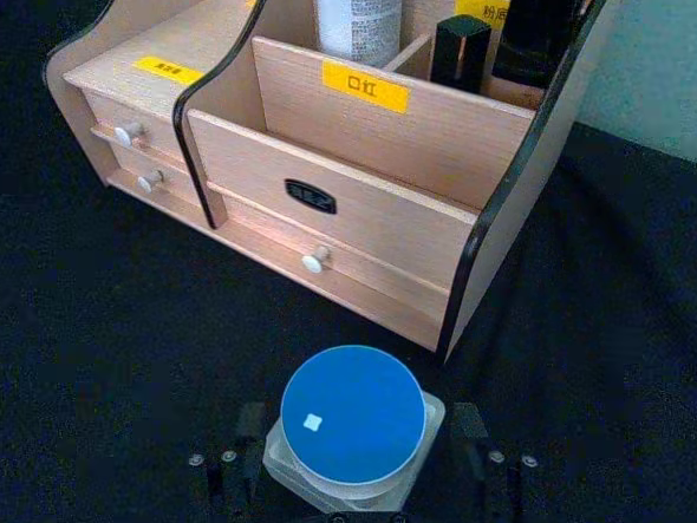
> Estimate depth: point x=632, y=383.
The depth is 231 millimeters.
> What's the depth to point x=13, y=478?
Looks like 211 millimeters.
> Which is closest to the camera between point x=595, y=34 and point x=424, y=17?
The nearer one is point x=595, y=34.
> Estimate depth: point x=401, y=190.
I'd estimate 194 millimeters.
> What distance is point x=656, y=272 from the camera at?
Roughly 271 millimeters from the viewpoint.
